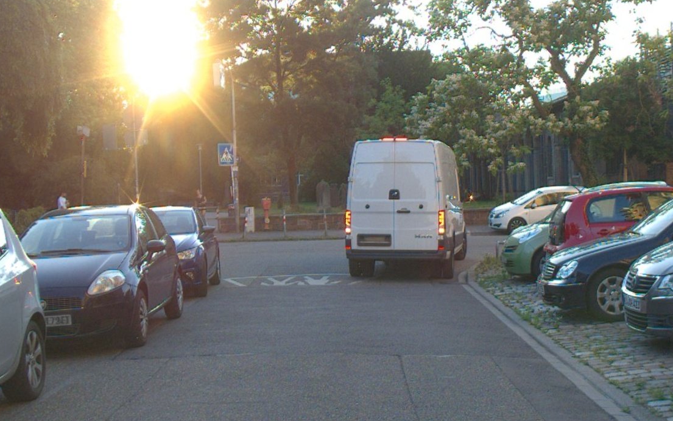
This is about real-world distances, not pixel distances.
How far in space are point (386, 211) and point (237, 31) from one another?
123 feet

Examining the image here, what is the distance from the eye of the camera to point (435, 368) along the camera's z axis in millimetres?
9185

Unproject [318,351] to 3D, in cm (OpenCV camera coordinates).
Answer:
(-18, 138, 1011)

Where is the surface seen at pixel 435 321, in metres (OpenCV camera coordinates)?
(1.27, 1.36, 12.56)

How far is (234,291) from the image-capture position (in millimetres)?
16884

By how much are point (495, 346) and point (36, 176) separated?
35.5 meters

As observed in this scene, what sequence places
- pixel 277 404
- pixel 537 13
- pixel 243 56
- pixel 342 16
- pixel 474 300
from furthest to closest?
pixel 342 16 > pixel 243 56 > pixel 537 13 > pixel 474 300 > pixel 277 404

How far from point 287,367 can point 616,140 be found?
133 ft

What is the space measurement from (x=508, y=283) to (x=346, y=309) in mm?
4480

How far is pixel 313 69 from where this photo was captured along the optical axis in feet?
182

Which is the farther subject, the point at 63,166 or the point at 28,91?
the point at 63,166

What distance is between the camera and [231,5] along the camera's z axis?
179 feet

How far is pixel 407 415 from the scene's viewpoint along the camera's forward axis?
7.12m

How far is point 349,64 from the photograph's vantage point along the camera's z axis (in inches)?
2221

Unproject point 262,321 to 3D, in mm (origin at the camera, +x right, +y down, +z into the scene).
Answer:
(-952, 1358, 12741)

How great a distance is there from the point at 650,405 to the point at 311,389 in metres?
2.74

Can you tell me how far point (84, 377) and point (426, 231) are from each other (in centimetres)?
970

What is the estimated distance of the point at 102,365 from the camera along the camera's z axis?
971 centimetres

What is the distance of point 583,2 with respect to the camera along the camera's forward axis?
114 ft

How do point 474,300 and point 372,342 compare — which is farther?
point 474,300

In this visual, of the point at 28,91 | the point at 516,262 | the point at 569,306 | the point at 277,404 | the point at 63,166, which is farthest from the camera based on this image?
the point at 63,166

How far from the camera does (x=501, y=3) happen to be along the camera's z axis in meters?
32.8

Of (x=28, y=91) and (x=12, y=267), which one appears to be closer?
(x=12, y=267)
